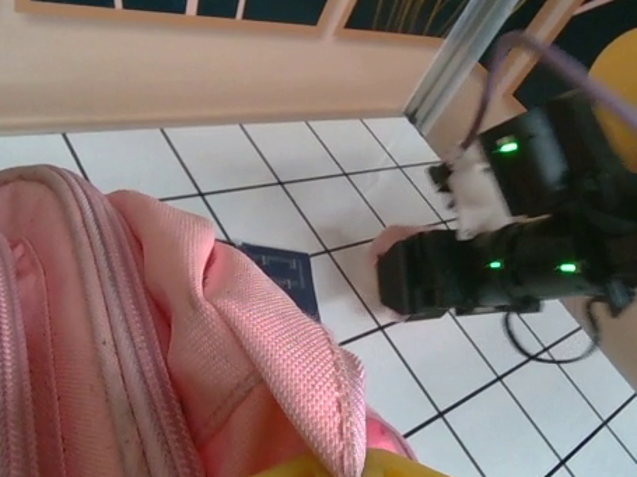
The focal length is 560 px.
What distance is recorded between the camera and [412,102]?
0.901m

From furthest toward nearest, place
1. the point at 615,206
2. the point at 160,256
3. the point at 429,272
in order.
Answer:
the point at 429,272 > the point at 615,206 > the point at 160,256

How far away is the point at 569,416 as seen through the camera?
1.875 feet

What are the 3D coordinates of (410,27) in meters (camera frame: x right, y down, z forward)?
(0.125, -0.284, 0.761)

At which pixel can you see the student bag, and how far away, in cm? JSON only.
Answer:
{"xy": [60, 400], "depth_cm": 12.3}

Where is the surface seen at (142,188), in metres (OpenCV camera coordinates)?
(-0.168, -0.047, 0.537)

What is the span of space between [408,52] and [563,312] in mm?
417

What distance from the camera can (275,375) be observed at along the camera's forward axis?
3.49 inches

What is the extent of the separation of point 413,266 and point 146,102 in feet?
1.136

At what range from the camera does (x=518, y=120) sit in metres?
0.331

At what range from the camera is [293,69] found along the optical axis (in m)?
0.696

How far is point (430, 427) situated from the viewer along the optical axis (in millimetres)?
487

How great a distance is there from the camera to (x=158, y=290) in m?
0.127

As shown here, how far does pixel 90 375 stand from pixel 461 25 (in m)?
0.805

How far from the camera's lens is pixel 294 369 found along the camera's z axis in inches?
3.49

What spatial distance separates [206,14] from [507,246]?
38.3 cm

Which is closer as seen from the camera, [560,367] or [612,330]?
[560,367]

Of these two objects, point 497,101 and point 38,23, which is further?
point 497,101
